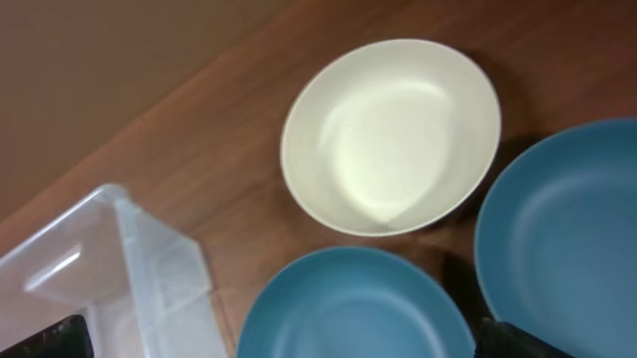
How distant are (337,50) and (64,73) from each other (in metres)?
0.36

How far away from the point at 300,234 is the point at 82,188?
0.38m

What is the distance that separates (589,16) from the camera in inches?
15.93

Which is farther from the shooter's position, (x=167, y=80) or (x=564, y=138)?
(x=167, y=80)

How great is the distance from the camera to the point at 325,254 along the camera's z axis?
359 mm

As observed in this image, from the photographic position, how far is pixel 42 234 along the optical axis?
0.38 metres

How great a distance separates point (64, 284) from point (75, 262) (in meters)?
0.04

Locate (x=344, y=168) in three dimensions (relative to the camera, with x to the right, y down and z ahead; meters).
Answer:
(0.026, -0.011, 0.437)

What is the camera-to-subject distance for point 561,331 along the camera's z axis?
31.3 cm

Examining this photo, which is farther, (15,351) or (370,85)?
(370,85)

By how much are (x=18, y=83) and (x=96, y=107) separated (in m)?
0.10

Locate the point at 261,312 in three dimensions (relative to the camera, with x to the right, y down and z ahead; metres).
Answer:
(-0.052, 0.122, 0.364)

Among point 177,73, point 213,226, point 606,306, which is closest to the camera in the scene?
point 606,306

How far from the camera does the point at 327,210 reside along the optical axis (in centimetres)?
40.3

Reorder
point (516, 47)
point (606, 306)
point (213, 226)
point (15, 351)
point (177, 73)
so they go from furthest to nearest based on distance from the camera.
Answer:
1. point (177, 73)
2. point (213, 226)
3. point (516, 47)
4. point (606, 306)
5. point (15, 351)

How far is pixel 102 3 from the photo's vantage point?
0.48m

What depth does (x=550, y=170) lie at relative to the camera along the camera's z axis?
34.2 cm

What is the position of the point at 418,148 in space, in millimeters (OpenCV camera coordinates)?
(100, -31, 414)

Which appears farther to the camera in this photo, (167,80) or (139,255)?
(167,80)

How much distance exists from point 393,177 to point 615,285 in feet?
0.64

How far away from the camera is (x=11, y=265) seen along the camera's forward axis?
1.278 feet

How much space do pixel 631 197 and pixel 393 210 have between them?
0.613ft

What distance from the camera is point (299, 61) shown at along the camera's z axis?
524 millimetres
